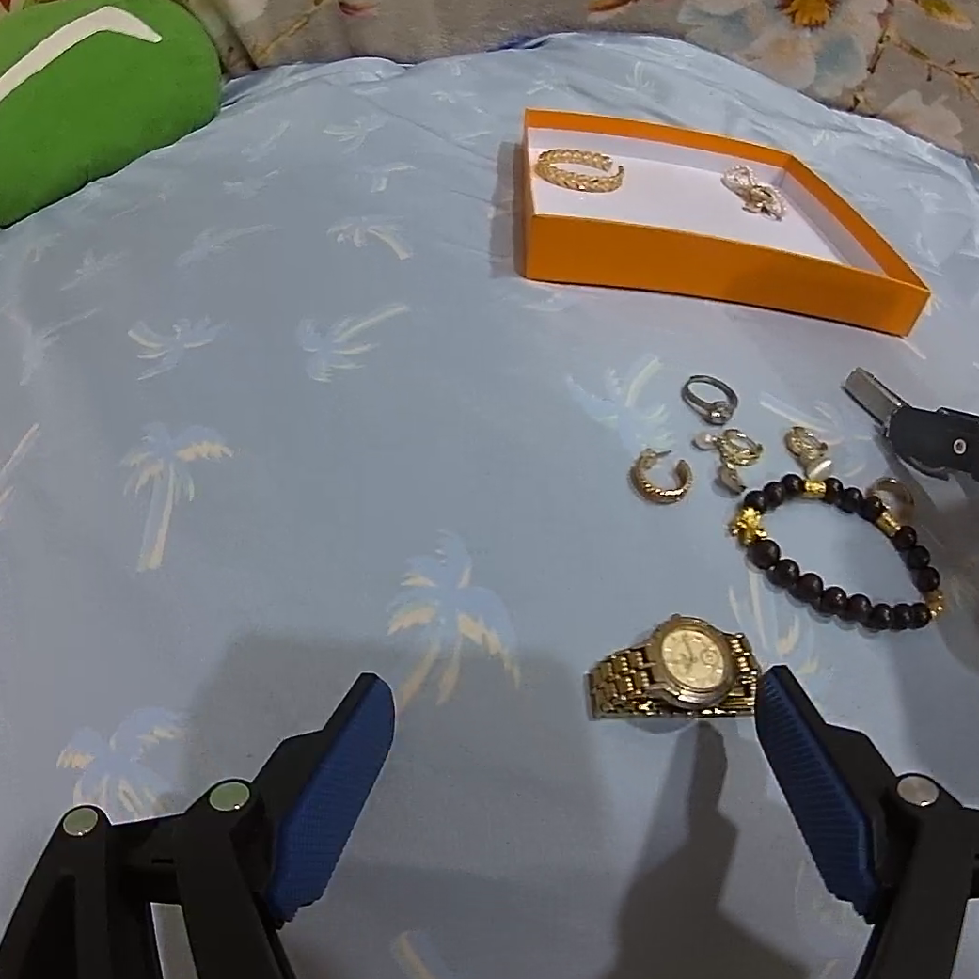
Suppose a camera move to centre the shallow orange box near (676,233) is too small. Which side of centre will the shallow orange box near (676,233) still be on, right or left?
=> Right
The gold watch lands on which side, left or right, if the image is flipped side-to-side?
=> Left
